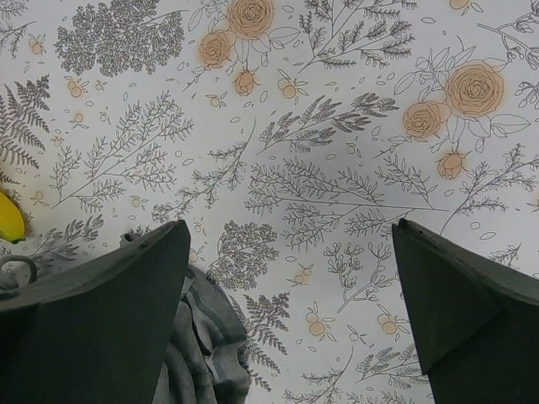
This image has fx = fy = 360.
how far sideways is the banana near (8, 217) from the tool tip
Left 26.6 centimetres

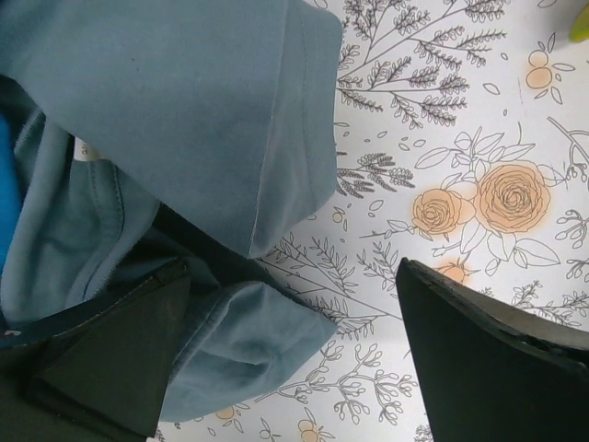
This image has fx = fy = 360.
how far sideways is the blue cloth near (9, 186) from the tool tip
Left 10.4 centimetres

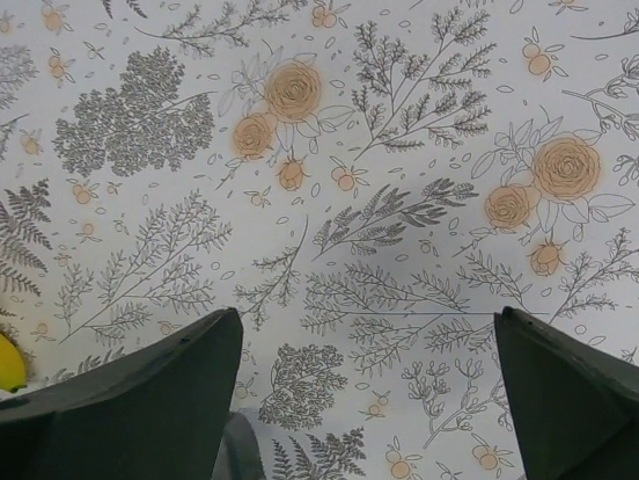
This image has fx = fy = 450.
how far sideways is the banana near (12, 361) from the tool tip
Left 27.1 centimetres

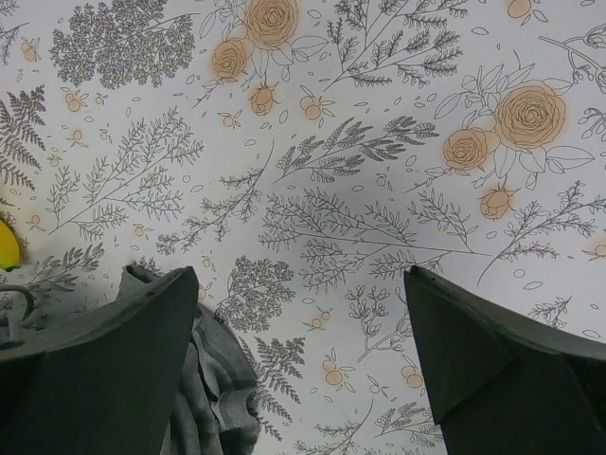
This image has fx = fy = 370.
how far sideways is the banana near (9, 246) from the tool tip
Left 25.5 centimetres

